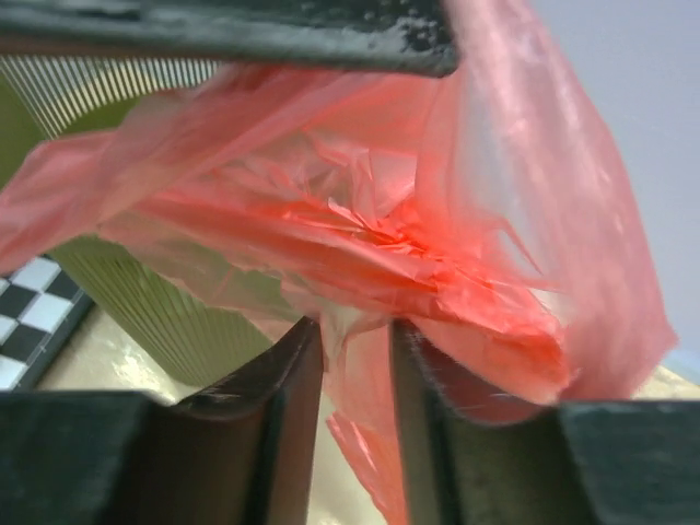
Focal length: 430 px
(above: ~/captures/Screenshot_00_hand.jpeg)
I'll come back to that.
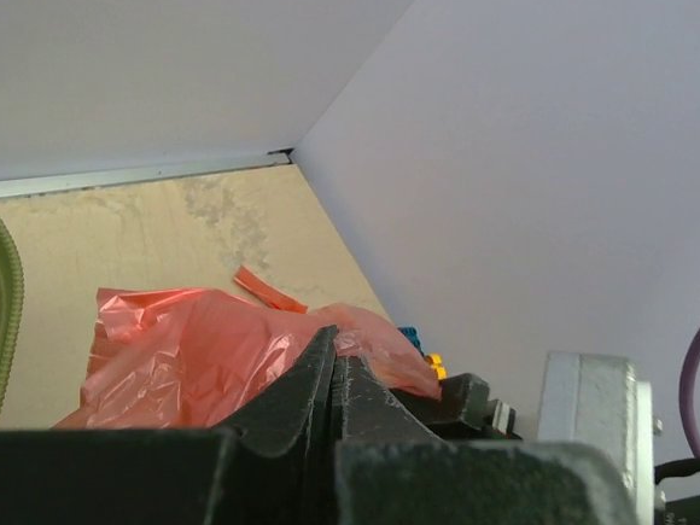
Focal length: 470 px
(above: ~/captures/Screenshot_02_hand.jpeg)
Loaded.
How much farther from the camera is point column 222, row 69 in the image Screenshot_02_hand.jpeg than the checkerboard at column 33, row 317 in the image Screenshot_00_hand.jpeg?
16.6 cm.
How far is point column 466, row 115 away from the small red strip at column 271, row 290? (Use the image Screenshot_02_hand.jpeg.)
Around 37.8 cm.
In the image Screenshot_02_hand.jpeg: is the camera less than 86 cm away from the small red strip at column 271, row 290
Yes.
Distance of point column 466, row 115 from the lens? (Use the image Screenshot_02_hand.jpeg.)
Around 67.9 cm.
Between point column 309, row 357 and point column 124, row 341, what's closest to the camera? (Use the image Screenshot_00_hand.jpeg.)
Point column 309, row 357.
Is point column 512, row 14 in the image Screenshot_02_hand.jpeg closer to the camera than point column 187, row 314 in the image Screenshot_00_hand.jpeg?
No.
